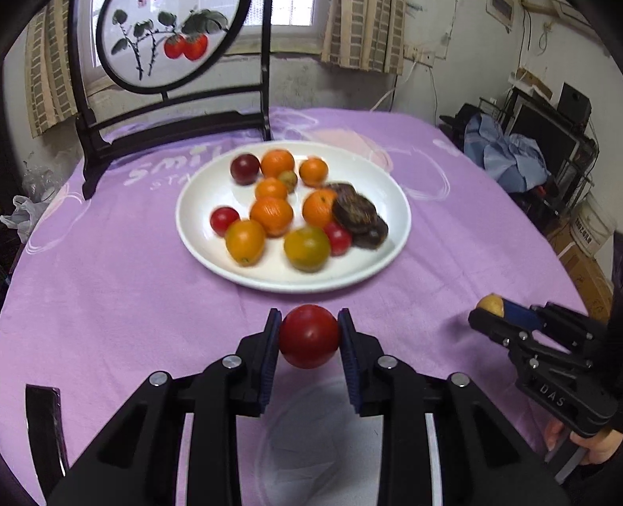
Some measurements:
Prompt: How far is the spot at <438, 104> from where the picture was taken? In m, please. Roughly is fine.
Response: 1.00 m

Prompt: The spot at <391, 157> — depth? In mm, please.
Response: 374 mm

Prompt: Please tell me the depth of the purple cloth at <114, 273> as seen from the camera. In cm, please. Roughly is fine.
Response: 20 cm

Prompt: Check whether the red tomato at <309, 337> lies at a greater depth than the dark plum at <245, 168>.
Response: no

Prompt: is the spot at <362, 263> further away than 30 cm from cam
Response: no

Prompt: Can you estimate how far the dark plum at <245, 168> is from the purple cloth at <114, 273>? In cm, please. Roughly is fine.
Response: 20 cm

